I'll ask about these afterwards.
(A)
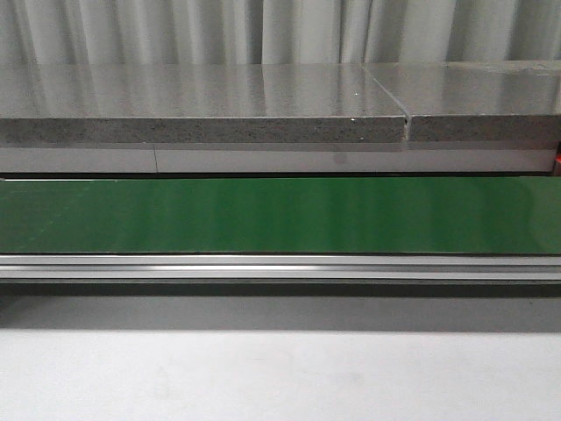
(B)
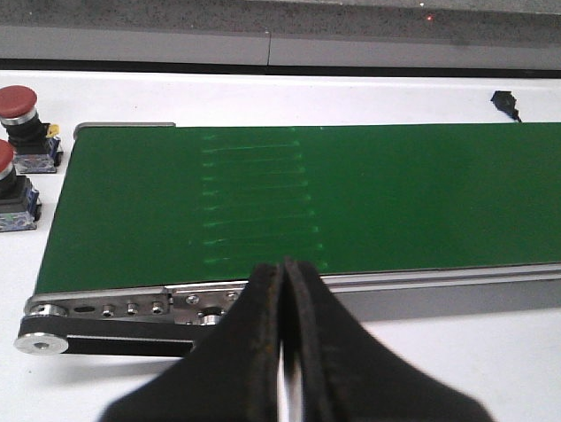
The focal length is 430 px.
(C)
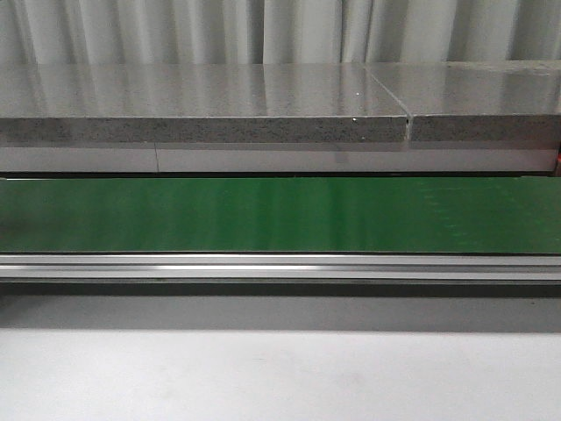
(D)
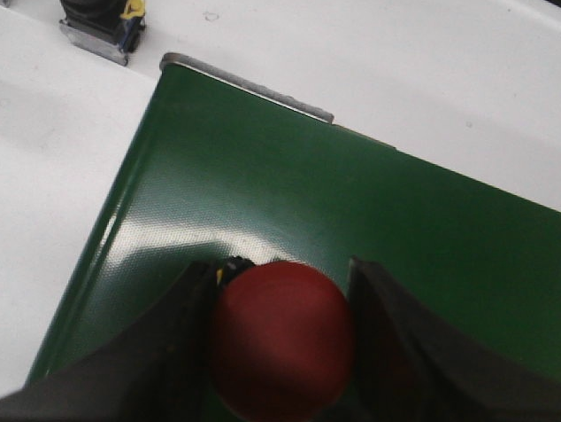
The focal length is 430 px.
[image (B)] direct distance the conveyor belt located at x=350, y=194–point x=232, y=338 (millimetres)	263
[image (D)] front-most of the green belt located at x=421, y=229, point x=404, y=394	point x=404, y=394
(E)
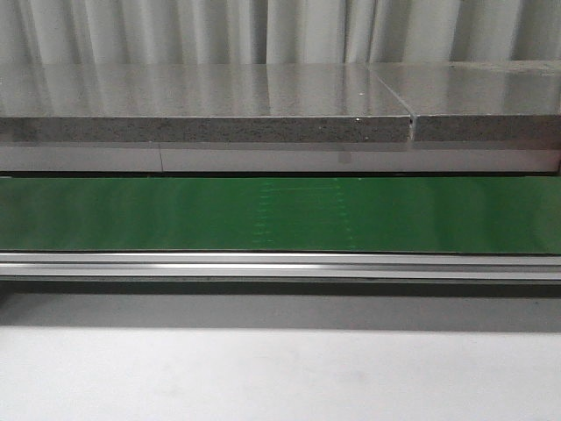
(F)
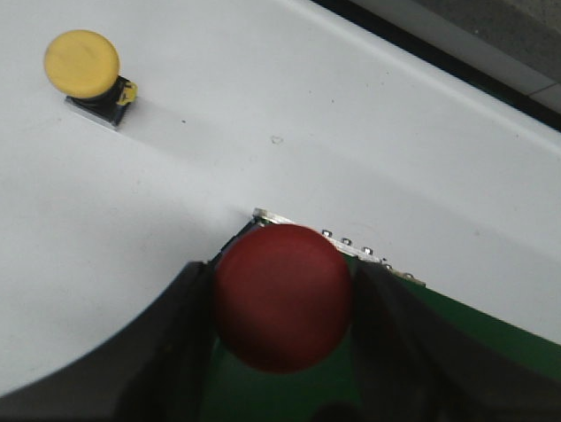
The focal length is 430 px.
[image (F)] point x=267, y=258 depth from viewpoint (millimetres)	113
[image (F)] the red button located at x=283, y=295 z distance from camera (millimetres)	111
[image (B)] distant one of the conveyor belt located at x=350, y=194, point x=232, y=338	conveyor belt located at x=350, y=194
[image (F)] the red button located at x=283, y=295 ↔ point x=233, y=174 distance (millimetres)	217
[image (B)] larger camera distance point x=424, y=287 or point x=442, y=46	point x=442, y=46
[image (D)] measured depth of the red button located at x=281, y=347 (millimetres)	106
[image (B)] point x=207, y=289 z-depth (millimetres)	273
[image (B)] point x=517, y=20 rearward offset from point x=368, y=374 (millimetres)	444
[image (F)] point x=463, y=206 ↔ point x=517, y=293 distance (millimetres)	83
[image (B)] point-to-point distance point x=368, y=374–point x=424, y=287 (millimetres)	258
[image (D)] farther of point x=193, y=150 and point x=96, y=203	point x=96, y=203
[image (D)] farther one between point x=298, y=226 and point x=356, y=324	point x=298, y=226
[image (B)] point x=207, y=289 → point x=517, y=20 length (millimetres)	489
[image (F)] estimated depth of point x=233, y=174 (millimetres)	320
